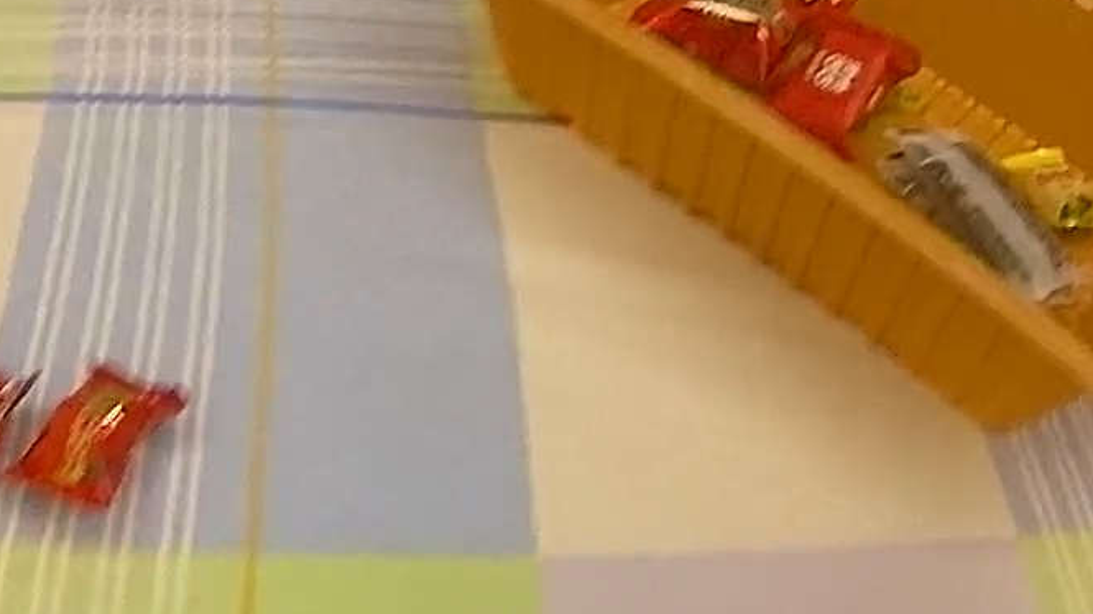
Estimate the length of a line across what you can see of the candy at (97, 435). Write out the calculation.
True size ≈ 3.6 cm
Edge pixels: (53, 493), (140, 381)
Apparent size = √((140 - 53)² + (493 - 381)²) = 142 px
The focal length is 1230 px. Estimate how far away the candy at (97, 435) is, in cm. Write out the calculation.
Distance = focal length × true size / apparent size = 1230 × 3.6 / 142 = 31.2 cm
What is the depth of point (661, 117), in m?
0.367
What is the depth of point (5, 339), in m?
0.331
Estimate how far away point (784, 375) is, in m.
0.352
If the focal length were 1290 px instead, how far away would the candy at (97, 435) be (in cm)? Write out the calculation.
Distance = focal length × true size / apparent size = 1290 × 3.6 / 142 = 32.7 cm
